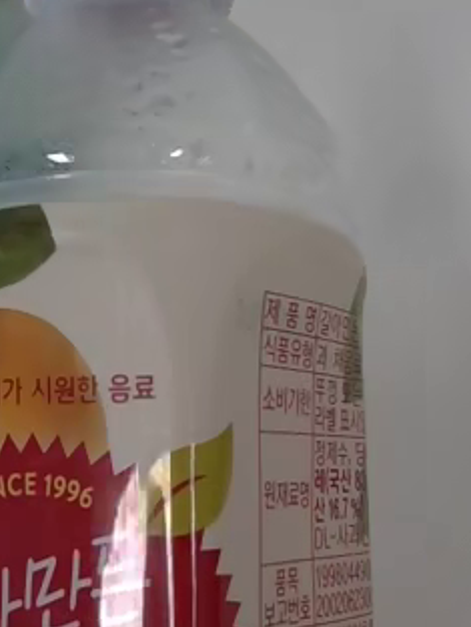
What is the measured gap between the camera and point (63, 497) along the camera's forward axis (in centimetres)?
8.3

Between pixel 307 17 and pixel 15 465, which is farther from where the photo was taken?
pixel 307 17

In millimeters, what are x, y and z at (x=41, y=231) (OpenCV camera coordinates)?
(-22, -9, 88)

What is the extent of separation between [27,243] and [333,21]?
0.280m

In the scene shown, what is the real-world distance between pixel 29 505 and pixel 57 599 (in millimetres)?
11

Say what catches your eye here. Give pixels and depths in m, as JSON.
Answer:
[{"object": "bottle", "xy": [141, 557], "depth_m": 0.082}]

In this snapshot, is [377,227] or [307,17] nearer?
[377,227]

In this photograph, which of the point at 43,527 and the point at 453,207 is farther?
the point at 453,207

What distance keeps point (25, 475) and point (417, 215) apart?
0.217 m

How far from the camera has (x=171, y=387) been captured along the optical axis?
86mm

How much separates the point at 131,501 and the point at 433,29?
0.924 feet

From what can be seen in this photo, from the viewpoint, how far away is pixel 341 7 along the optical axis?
34.1cm

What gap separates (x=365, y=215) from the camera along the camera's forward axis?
284 millimetres

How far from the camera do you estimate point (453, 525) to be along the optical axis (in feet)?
0.726

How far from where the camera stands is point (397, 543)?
222 mm

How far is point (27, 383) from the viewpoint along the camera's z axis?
85mm

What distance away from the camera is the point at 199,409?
87 millimetres

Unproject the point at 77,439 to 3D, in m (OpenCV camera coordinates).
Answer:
(-0.017, 0.014, 0.084)
